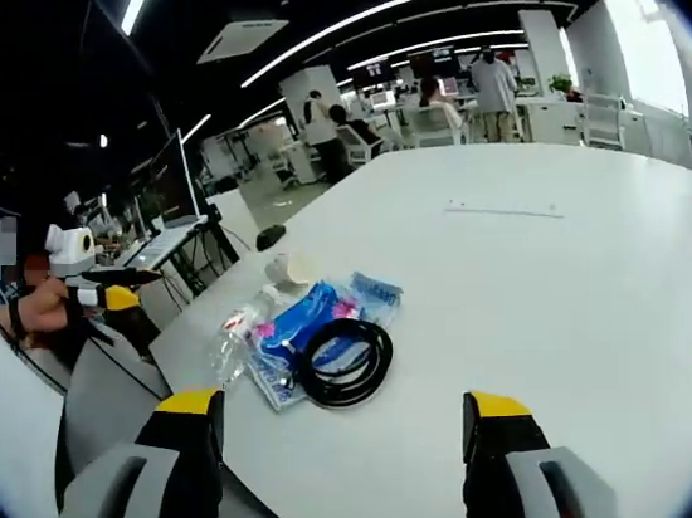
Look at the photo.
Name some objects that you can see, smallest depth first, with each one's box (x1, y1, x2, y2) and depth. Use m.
black coiled cable: [296, 318, 393, 407]; 0.258 m
clear plastic bag: [206, 288, 276, 387]; 0.391 m
computer monitor: [150, 131, 209, 228]; 0.606 m
black computer mouse: [255, 225, 287, 251]; 0.673 m
computer monitor: [433, 47, 453, 63]; 2.230 m
white office chair: [405, 107, 463, 148]; 2.268 m
computer monitor: [438, 77, 458, 96]; 2.432 m
white office chair: [337, 126, 385, 166]; 2.839 m
computer monitor: [352, 60, 395, 89]; 2.847 m
computer monitor: [370, 91, 396, 109]; 3.160 m
white office chair: [259, 150, 294, 189]; 4.309 m

